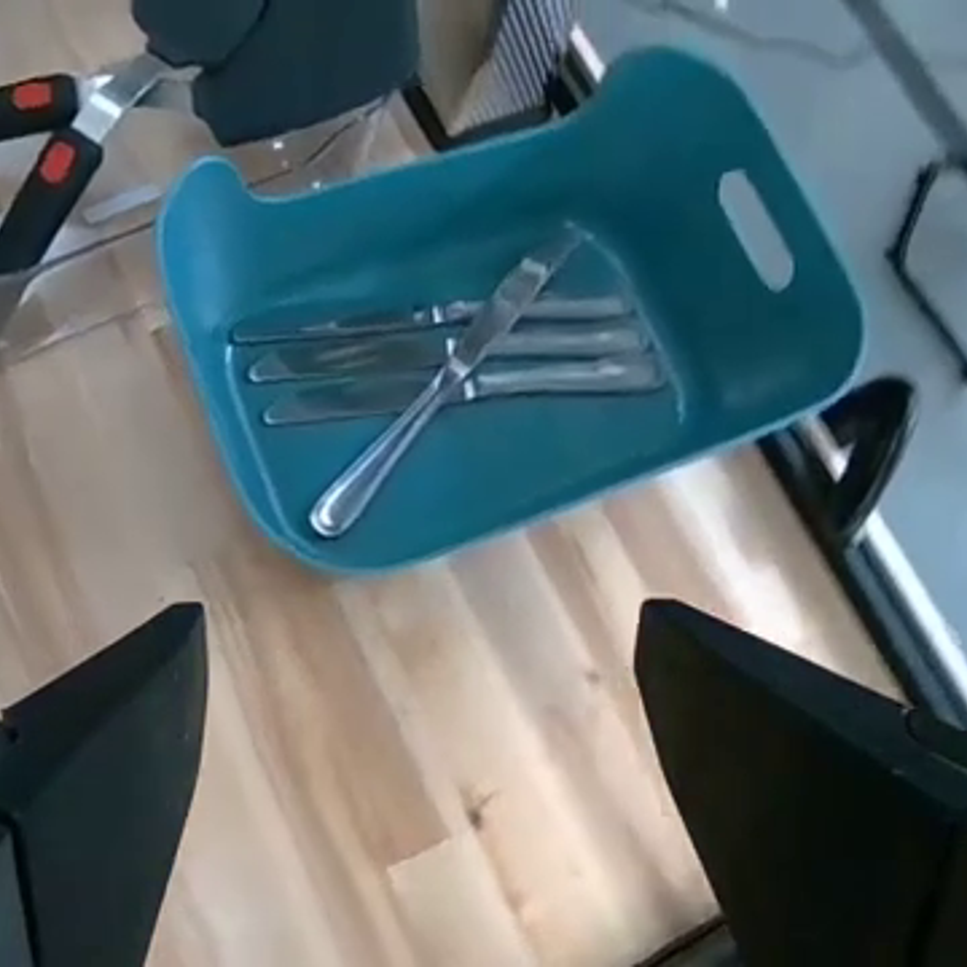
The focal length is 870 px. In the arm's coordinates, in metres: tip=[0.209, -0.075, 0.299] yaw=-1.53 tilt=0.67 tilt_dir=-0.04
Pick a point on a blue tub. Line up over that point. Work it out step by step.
Blue tub: at (401, 240)
Spot straight below the gripper: (336, 725)
Offset right in the picture: about 0.031 m
Offset up in the picture: about 0.247 m
Picture right, in the arm's axes = (cos(yaw), sin(yaw)) = (cos(-1.53), sin(-1.53)) = (0.041, -0.999)
Picture up, in the arm's axes = (-sin(yaw), cos(yaw)) = (0.999, 0.041)
Move = offset right * picture right + offset up * picture up = 0.031 * (0.041, -0.999) + 0.247 * (0.999, 0.041) = (0.248, -0.021) m
Goal = tip + move = (0.209, -0.075) + (0.248, -0.021) = (0.457, -0.096) m
Length of the move = sqrt(0.248^2 + (-0.021)^2) = 0.249 m
Already lined up (within 0.02 m)? 0.249 >= 0.02, so no
